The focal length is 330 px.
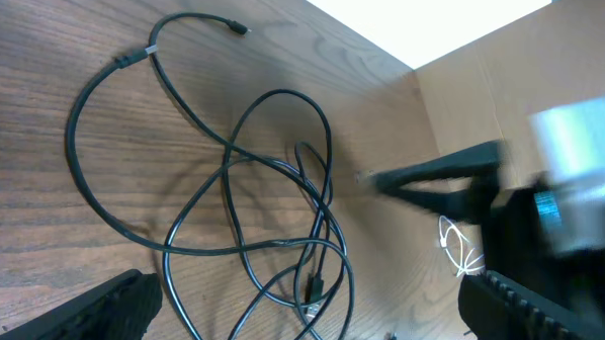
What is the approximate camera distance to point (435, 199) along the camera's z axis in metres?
0.21

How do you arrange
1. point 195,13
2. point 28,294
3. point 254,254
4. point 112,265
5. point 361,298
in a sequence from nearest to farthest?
1. point 28,294
2. point 112,265
3. point 254,254
4. point 195,13
5. point 361,298

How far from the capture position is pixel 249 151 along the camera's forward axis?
1.135 ft

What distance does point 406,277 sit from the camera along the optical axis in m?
0.55

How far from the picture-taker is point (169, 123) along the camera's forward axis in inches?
11.10

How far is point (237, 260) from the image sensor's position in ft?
0.97

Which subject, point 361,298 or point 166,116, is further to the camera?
point 361,298

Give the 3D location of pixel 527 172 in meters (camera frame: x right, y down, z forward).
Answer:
(0.574, 0.006, 0.813)

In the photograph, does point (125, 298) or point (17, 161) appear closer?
point (125, 298)

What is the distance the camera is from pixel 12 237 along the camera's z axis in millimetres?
185

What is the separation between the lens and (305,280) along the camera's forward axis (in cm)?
35.6

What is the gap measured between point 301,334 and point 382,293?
0.19 m

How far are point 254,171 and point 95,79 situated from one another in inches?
6.23

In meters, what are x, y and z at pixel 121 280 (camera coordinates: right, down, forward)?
(-0.046, 0.028, 0.084)

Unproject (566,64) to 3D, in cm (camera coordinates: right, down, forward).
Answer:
(62.8, -25.2, 75.8)

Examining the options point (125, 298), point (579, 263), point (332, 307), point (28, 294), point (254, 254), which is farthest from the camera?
point (332, 307)

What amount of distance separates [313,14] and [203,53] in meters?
0.29

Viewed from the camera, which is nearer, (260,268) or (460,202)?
(460,202)

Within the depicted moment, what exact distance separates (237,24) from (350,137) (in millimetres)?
247

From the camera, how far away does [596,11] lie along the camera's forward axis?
723mm

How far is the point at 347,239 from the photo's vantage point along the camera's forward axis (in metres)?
0.44

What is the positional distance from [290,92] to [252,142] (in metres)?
0.12

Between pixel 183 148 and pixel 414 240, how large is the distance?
0.49 meters
